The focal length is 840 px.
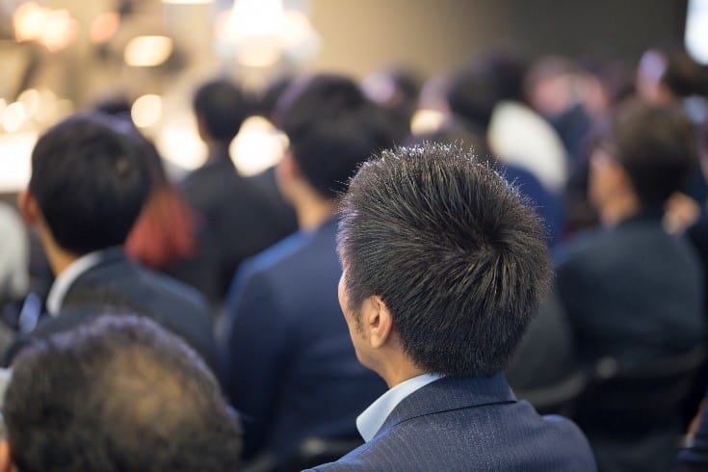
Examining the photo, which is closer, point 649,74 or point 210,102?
point 210,102

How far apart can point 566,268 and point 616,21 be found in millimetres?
6370

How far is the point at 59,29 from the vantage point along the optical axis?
16.1 ft

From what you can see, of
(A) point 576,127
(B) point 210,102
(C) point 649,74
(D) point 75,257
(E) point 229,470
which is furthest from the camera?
(A) point 576,127

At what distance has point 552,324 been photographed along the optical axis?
1749 millimetres

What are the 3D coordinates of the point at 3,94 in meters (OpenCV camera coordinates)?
(-1.84, -0.74, 4.41)

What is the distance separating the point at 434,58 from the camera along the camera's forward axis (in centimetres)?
740

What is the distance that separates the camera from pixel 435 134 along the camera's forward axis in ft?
7.63

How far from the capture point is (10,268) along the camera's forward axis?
2.27m

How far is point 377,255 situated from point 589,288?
131cm

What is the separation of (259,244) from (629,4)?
19.5 feet

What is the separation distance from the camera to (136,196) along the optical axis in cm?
159

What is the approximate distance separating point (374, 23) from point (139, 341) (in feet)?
20.9

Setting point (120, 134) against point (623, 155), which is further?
point (623, 155)

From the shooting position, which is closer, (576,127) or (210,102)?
(210,102)

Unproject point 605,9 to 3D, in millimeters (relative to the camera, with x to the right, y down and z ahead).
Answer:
(2343, -2114, 7832)

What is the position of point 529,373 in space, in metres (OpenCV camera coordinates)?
(0.35, 0.28, 1.69)

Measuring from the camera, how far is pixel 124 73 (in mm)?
5188

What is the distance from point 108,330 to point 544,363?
3.46 feet

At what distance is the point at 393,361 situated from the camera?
937 millimetres

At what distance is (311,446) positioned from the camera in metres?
1.50

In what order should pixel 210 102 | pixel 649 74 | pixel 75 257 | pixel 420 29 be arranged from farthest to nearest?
pixel 420 29 → pixel 649 74 → pixel 210 102 → pixel 75 257

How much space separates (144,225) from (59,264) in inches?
22.3
